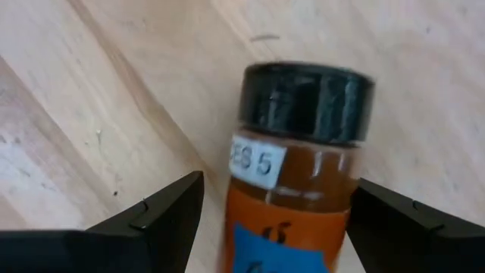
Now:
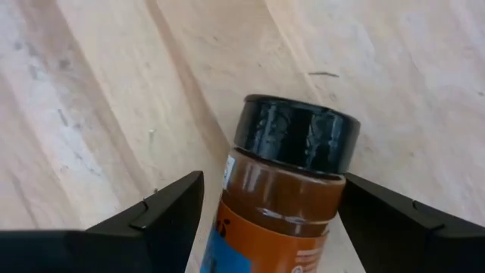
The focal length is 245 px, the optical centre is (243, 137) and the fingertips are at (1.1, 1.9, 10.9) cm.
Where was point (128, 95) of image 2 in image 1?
[64, 96]
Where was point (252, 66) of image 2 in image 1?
[189, 43]
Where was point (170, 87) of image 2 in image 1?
[108, 81]
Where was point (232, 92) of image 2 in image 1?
[173, 74]
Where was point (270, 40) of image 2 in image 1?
[203, 12]
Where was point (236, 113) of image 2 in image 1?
[184, 97]
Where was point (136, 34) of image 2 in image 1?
[59, 30]
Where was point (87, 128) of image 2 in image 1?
[29, 141]
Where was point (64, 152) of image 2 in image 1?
[9, 171]
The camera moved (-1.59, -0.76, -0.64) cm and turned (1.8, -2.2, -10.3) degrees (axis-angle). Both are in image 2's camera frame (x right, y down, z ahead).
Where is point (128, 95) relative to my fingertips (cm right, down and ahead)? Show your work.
Same point in image 1: (64, 96)
Lens distortion: small
Without the rotation = (64, 96) rotated by (-1.8, 2.2, 10.3) degrees = (88, 75)
Parallax in x = 88 - 128 = -40 px
Pixels from centre = 88 - 243 = -155 px
Depth = (focal length * move right - pixels from centre * move ahead) / parallax = (245 * (-1.59) - (-155) * (-0.64)) / (-40) = (-389.55 - 99.2) / (-40) = -488.75 / (-40) = 12.2 cm
Right of the camera = (x - centre x) * depth / focal length = (128 - 243) * 12.2 / 245 = -5.7 cm
Down from the camera = (y - centre y) * depth / focal length = (95 - 137) * 12.2 / 245 = -2.1 cm
From the fingertips = (right, down, depth) - fingertips = (-5.7, -2.1, 12.2) - (1.1, 1.9, 10.9) = (-6.8, -4.0, 1.3) cm
Would closing now pinch that exact spot? no
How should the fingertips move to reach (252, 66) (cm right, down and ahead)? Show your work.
Same point in image 1: (189, 43)
Lens distortion: small
Without the rotation = (189, 43) rotated by (-1.8, 2.2, 10.3) degrees = (216, 45)
Parallax in x = 216 - 252 = -36 px
Pixels from centre = 216 - 243 = -27 px
Depth = (focal length * move right - pixels from centre * move ahead) / parallax = (245 * (-1.59) - (-27) * (-0.64)) / (-36) = (-389.55 - 17.28) / (-36) = -406.83 / (-36) = 11.3 cm
Right of the camera = (x - centre x) * depth / focal length = (252 - 243) * 11.3 / 245 = 0.4 cm
Down from the camera = (y - centre y) * depth / focal length = (66 - 137) * 11.3 / 245 = -3.3 cm
From the fingertips = (right, down, depth) - fingertips = (0.4, -3.3, 11.3) - (1.1, 1.9, 10.9) = (-0.7, -5.2, 0.4) cm
Would closing now pinch that exact spot? no
